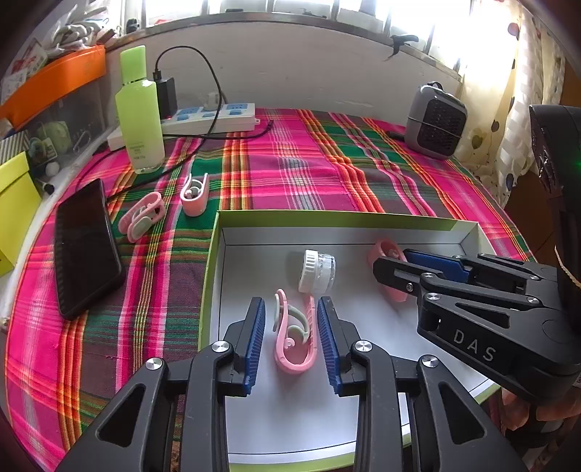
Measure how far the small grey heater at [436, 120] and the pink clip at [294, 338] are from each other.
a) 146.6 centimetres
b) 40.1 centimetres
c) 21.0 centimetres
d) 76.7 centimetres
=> b) 40.1 centimetres
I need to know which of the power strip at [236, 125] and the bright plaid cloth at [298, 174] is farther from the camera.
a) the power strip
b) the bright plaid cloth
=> a) the power strip
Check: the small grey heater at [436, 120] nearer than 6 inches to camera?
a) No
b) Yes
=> a) No
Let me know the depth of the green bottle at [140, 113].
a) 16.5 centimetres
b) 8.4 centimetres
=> a) 16.5 centimetres
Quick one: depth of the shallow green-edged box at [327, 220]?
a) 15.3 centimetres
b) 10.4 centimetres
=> a) 15.3 centimetres
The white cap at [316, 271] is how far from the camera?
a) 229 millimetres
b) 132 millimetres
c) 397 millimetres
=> b) 132 millimetres
